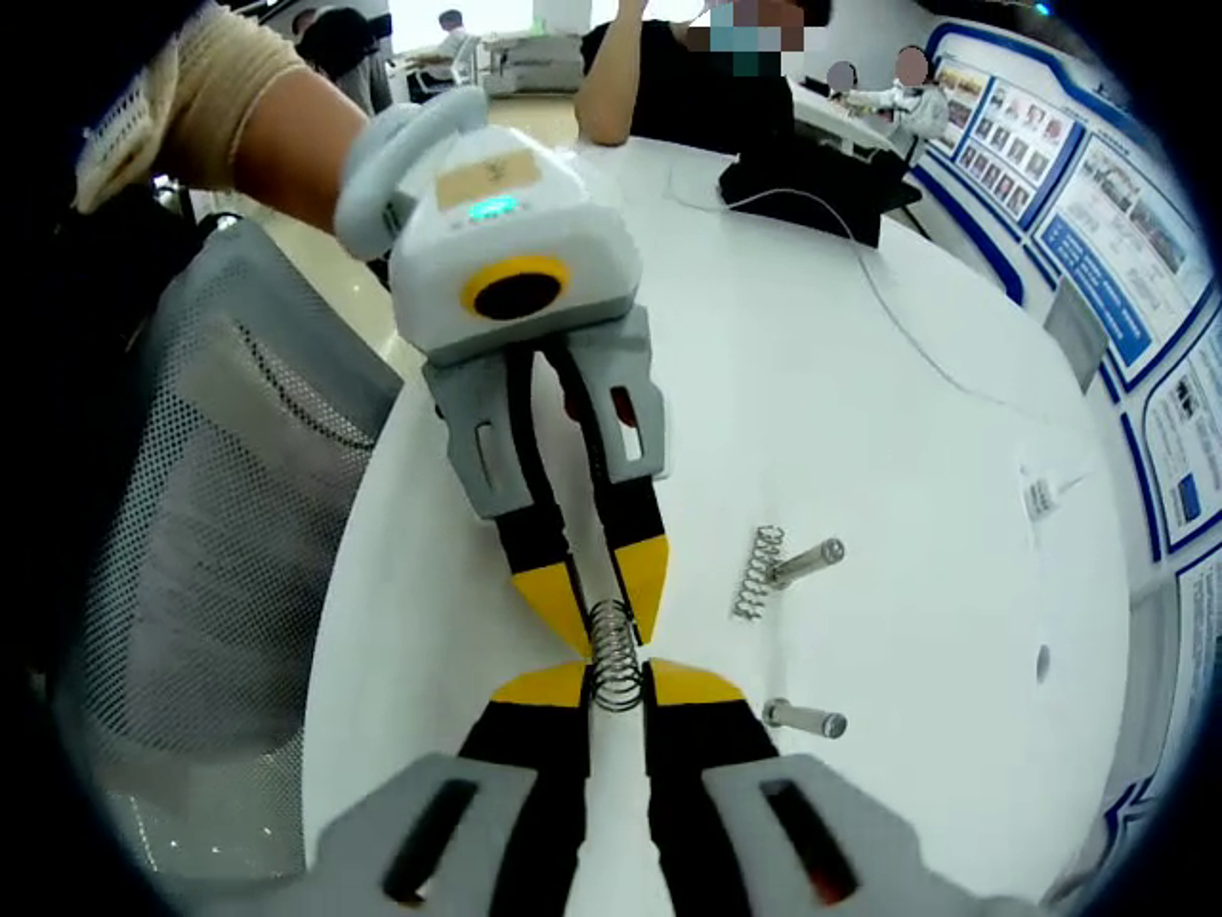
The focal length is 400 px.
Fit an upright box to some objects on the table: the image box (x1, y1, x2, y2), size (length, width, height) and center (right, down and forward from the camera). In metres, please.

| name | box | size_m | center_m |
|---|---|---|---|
| silver metal pin | [762, 697, 848, 739] | [0.016, 0.013, 0.058] | [0.088, 0.120, 0.145] |
| silver metal pin | [768, 539, 846, 588] | [0.011, 0.011, 0.058] | [0.094, 0.053, 0.179] |

